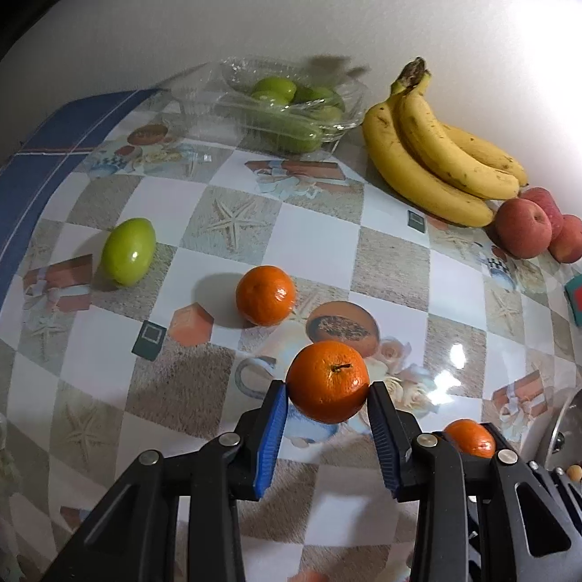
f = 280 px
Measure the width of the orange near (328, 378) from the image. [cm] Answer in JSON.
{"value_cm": 3.6}
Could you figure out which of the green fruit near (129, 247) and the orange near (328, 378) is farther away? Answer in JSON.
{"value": "green fruit"}
